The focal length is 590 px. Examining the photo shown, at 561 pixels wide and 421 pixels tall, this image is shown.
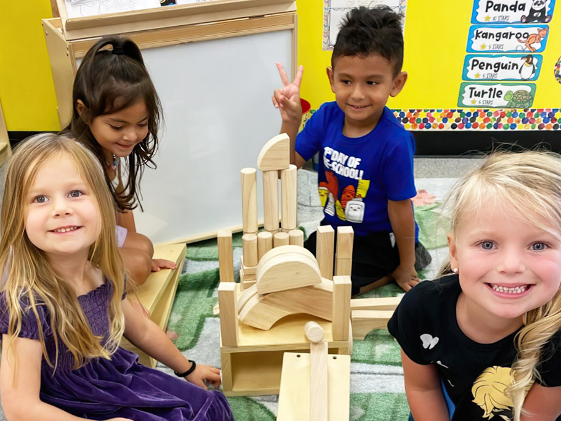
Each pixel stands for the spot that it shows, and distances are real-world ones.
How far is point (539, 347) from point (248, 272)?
1.77ft

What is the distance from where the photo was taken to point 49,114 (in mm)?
2025

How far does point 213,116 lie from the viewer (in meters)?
1.49

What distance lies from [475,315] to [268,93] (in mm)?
924

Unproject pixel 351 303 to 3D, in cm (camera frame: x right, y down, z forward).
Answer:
(16, 20, 129)

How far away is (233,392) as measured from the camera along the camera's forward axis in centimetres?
112

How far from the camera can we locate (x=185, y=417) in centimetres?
93

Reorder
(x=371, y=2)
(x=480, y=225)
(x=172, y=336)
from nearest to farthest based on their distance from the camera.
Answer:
(x=480, y=225)
(x=172, y=336)
(x=371, y=2)

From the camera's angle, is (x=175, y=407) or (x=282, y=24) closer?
(x=175, y=407)

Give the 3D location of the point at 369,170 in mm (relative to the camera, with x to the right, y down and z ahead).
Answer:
(193, -87, 1292)

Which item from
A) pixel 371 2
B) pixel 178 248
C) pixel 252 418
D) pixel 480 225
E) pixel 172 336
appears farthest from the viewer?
pixel 371 2

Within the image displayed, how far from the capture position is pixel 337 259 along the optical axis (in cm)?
109

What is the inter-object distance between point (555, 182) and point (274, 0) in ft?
3.05

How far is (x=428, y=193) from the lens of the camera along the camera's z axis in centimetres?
179

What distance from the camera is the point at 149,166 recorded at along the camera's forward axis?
4.76ft

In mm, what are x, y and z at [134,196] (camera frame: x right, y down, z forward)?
(-355, -33, 1443)

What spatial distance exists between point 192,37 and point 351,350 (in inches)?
30.8

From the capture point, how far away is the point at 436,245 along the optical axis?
1510 millimetres

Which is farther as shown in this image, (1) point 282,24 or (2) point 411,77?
(2) point 411,77

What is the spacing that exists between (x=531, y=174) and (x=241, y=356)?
70 cm

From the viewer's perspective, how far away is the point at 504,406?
2.60 feet

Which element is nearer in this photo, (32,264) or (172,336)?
(32,264)

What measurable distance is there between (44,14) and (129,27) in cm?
68
